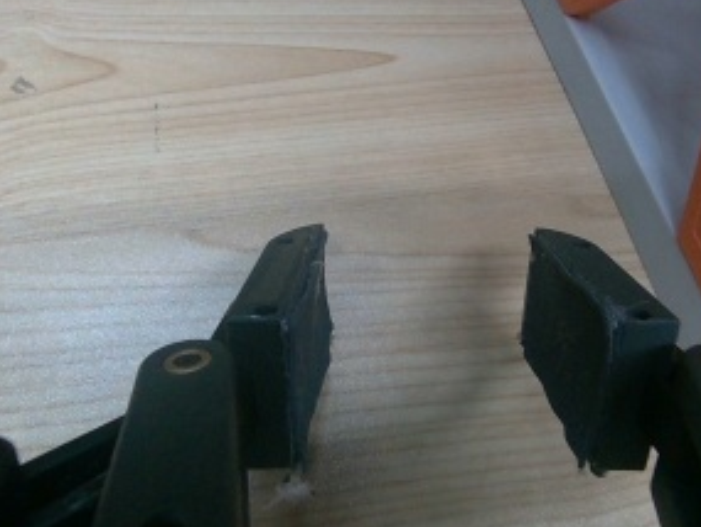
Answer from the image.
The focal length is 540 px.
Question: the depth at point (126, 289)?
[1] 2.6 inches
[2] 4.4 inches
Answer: 2

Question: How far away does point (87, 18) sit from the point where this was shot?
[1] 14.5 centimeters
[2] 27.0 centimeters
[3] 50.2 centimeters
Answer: 1

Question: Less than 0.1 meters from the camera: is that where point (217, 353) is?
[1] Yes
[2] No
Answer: 1

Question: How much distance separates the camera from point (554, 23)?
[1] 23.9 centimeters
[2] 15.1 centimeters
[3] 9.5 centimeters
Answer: 2

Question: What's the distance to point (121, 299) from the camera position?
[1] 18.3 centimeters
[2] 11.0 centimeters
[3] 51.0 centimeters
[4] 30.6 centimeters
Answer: 2

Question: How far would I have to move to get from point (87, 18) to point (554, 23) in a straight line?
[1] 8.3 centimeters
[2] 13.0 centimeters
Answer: 2

